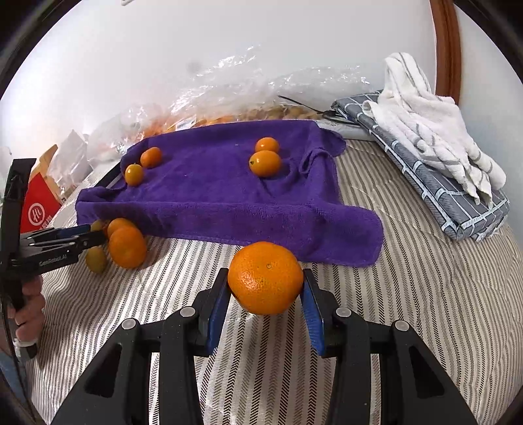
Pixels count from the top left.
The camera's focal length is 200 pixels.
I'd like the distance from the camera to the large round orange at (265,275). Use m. Around 0.098 m.
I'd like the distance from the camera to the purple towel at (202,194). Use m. Around 0.217 m.
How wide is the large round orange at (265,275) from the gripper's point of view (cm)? Close to 3.9 cm.
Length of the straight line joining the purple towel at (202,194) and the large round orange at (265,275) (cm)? The distance is about 15.0 cm.
